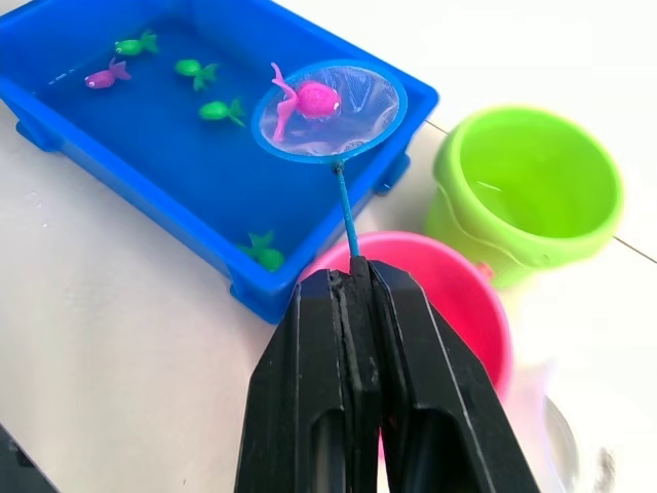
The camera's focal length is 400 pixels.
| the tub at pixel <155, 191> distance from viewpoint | 22.4 centimetres |
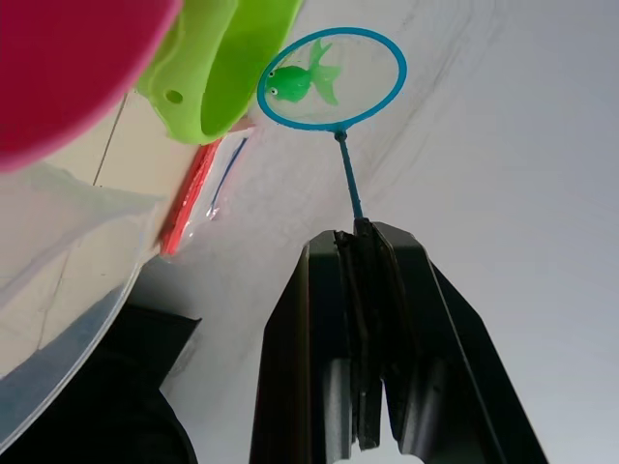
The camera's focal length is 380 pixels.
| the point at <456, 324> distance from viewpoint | 6.3 centimetres |
